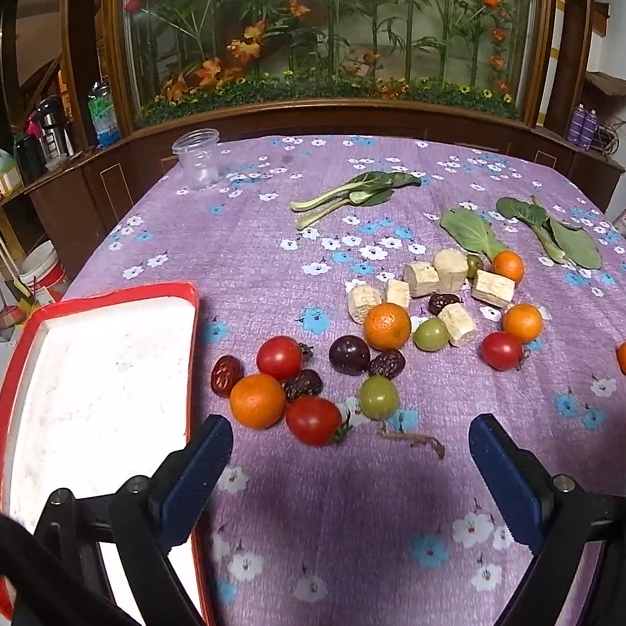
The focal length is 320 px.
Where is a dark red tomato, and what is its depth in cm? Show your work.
Location: (313, 418)
Endpoints: (287, 407), (336, 432)
Apparent size = sqrt((336 - 287)**2 + (432 - 407)**2) = 55 px
Real size ~ 3.3 cm
Distance from the camera = focal length * real size / apparent size = 320 * 3.3 / 55 = 19.2 cm
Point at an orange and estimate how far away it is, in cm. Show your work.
Location: (258, 397)
Endpoints: (245, 376), (270, 425)
Apparent size = sqrt((270 - 245)**2 + (425 - 376)**2) = 55 px
Real size ~ 3.4 cm
Distance from the camera = focal length * real size / apparent size = 320 * 3.4 / 55 = 19.8 cm
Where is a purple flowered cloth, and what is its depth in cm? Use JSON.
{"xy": [370, 548], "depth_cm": 15.1}
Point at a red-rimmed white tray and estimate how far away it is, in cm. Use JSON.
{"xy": [96, 391], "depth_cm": 19.4}
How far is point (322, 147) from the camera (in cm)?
53.5
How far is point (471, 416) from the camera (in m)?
0.207
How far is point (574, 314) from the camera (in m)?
0.277
